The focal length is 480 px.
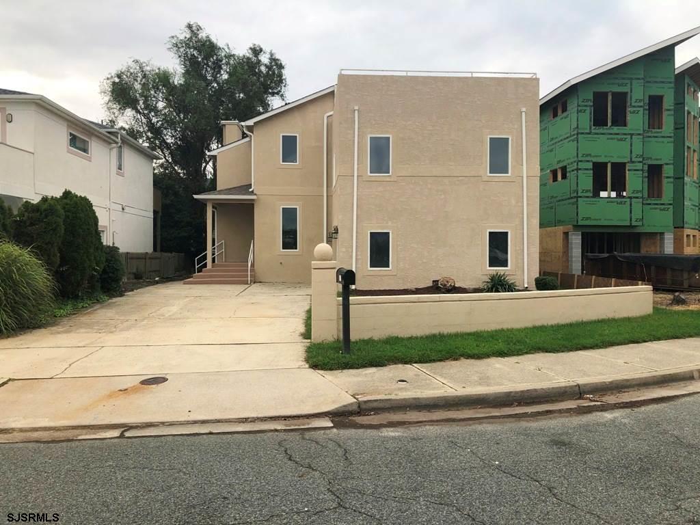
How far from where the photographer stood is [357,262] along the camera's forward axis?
15.8 metres

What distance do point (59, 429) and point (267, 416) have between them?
2063mm

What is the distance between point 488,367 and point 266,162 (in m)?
15.2

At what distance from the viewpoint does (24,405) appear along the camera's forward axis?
547 centimetres

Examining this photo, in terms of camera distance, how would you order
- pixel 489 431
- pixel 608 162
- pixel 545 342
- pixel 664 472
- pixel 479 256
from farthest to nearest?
1. pixel 608 162
2. pixel 479 256
3. pixel 545 342
4. pixel 489 431
5. pixel 664 472

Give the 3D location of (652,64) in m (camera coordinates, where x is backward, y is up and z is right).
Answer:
(-23.19, 9.46, 14.46)

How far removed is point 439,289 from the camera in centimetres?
1529

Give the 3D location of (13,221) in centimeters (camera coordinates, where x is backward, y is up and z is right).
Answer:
(-1118, 94, -776)

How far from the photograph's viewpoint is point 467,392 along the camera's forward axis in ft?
18.9

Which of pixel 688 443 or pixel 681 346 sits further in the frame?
pixel 681 346

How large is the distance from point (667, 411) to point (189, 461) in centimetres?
520

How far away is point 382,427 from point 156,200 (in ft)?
90.7

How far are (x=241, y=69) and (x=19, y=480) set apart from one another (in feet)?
112

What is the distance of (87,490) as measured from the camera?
360 centimetres

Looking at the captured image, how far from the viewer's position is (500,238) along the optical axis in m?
16.1

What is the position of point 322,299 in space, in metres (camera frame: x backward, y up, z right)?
(-8.03, -0.61, -0.46)

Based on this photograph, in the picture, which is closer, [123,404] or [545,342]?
[123,404]

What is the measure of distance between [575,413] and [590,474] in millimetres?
1671

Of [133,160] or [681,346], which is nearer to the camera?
[681,346]

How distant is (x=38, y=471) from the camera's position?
393cm

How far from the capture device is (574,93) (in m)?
22.8

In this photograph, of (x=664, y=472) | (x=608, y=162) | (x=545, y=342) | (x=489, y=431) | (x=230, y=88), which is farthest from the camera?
(x=230, y=88)

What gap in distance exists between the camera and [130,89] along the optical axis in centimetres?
3275
